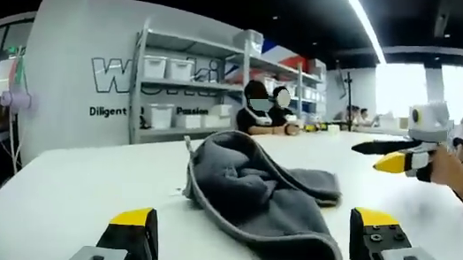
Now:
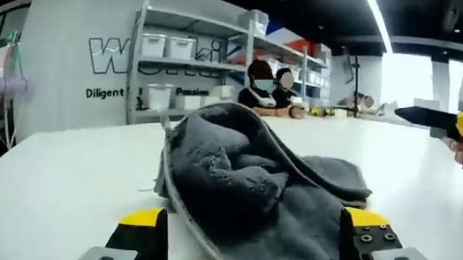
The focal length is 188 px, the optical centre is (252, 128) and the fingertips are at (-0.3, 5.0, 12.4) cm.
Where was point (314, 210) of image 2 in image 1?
[295, 204]
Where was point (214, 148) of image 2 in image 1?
[226, 163]
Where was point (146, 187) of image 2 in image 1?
[172, 193]
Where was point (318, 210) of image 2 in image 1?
[297, 204]
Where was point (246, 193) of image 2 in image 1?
[248, 191]
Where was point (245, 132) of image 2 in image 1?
[245, 152]
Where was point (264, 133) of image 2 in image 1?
[259, 154]
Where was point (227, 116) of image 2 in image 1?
[232, 141]
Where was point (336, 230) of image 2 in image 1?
[309, 218]
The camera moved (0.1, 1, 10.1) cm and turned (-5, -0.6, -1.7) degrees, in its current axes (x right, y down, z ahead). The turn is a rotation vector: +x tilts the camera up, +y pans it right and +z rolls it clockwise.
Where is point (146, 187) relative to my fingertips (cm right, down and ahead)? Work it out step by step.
Same point in image 1: (172, 193)
Lens distortion: too large to triangulate
Depth ≈ 22.6 cm
Right of the camera ≈ -15.0 cm
Down from the camera ≈ 8.3 cm
From the fingertips = (right, down, depth) - fingertips = (-15.0, 8.3, 22.6) - (-0.3, 5.0, 12.4) = (-14.7, 3.3, 10.2) cm
Would closing now pinch that exact spot? no
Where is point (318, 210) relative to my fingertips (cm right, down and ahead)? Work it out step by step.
Same point in image 1: (297, 204)
Lens distortion: too large to triangulate
Depth ≈ 16.0 cm
Right of the camera ≈ 6.4 cm
Down from the camera ≈ 7.9 cm
From the fingertips = (right, down, depth) - fingertips = (6.4, 7.9, 16.0) - (-0.3, 5.0, 12.4) = (6.7, 2.9, 3.6) cm
Would closing now pinch that exact spot? no
